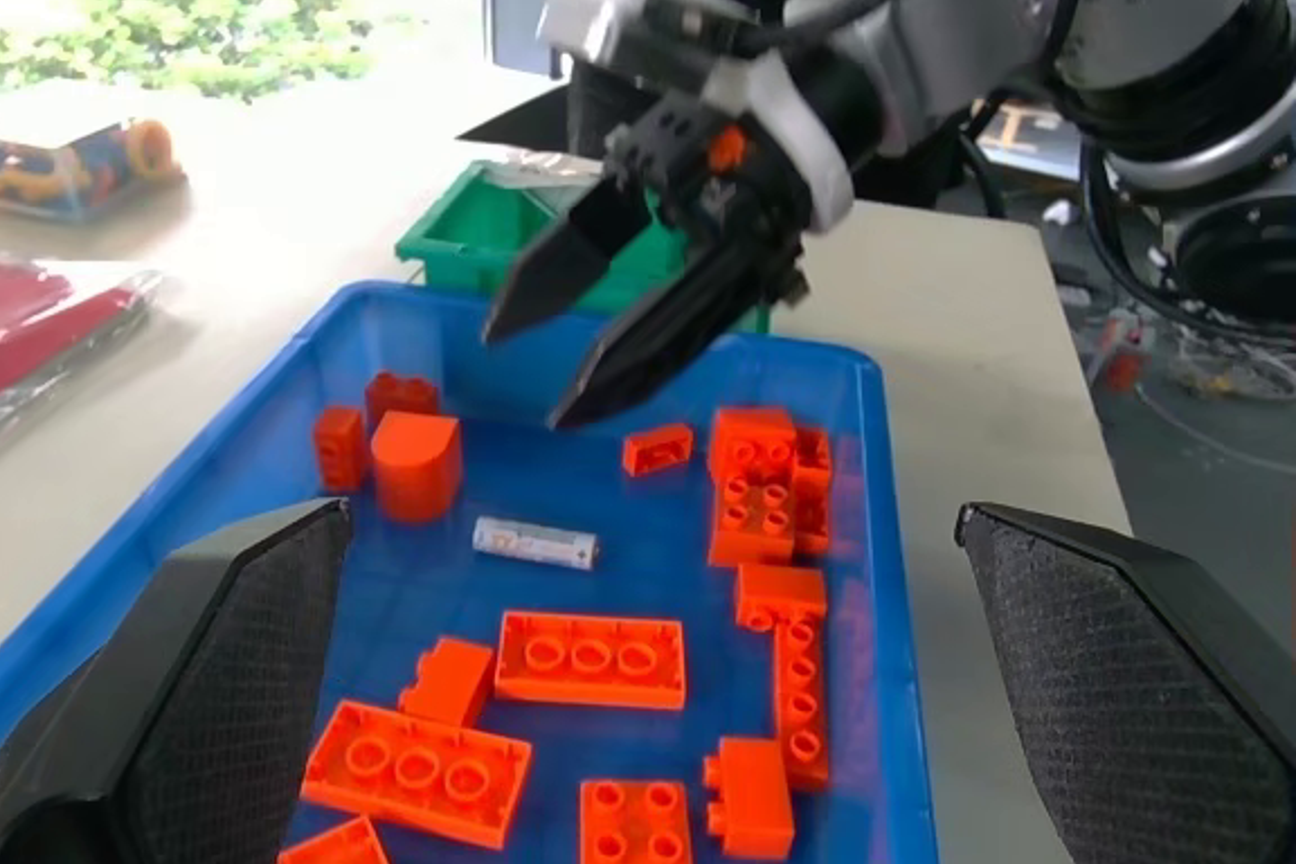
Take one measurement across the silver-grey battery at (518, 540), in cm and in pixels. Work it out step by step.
Actual size: about 4.7 cm
Edge pixels: (473, 533), (597, 553)
Apparent size = sqrt((597 - 473)^2 + (553 - 533)^2) = 126 px
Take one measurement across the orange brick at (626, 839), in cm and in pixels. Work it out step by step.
Actual size: about 2.9 cm
Edge pixels: (581, 839), (689, 839)
Apparent size = 689 - 581 = 108 px
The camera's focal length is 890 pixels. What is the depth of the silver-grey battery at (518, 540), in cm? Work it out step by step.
Depth = focal length * actual size / apparent size = 890 * 4.7 / 126 = 33.2 cm
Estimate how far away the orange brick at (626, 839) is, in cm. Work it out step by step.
Depth = focal length * actual size / apparent size = 890 * 2.9 / 108 = 23.9 cm
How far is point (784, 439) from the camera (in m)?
0.354
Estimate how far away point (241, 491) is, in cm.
30.4
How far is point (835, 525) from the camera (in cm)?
31.4
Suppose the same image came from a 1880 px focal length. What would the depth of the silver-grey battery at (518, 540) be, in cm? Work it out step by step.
Depth = focal length * actual size / apparent size = 1880 * 4.7 / 126 = 70.1 cm
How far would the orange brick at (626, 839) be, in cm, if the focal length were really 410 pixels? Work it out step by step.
Depth = focal length * actual size / apparent size = 410 * 2.9 / 108 = 11.0 cm
